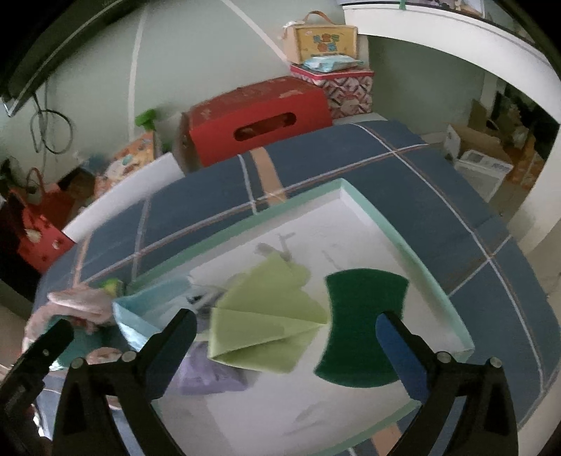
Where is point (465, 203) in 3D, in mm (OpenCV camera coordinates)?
(256, -61, 219)

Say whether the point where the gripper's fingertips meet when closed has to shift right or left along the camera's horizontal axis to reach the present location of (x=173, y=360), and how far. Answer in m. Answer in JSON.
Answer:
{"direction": "left", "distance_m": 0.049}

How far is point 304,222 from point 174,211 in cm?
21.6

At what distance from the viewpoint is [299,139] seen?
365mm

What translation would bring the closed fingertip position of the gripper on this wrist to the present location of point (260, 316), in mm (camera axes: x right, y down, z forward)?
(-21, 22, 46)

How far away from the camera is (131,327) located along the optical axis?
144mm

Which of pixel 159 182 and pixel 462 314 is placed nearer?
pixel 462 314

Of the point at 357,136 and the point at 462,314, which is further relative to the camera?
the point at 357,136

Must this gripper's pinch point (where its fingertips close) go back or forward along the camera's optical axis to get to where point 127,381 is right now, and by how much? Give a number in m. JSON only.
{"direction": "back", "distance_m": 0.082}

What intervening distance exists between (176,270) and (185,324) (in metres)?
0.165

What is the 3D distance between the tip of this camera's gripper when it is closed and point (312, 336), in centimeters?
7.2

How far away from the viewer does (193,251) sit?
0.748 ft

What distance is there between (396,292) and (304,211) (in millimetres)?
141

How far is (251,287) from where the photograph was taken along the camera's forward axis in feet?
0.641

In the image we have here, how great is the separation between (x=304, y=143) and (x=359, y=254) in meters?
0.239

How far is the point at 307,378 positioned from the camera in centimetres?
16.3

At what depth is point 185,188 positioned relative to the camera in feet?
1.139

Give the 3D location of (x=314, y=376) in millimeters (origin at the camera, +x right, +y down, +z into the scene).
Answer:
(27, 112, 163)

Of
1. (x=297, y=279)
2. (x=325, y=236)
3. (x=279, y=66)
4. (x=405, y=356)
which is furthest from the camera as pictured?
(x=279, y=66)

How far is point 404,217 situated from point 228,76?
65.6 cm

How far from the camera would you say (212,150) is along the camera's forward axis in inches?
17.09

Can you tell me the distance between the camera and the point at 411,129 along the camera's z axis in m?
0.868

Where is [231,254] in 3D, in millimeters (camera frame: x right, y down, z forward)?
(-60, 8, 245)

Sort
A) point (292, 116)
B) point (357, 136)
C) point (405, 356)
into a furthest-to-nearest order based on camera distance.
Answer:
point (292, 116) > point (357, 136) > point (405, 356)

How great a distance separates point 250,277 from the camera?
0.204m

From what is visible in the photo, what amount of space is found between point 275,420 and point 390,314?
0.470 feet

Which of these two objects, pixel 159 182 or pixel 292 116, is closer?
pixel 159 182
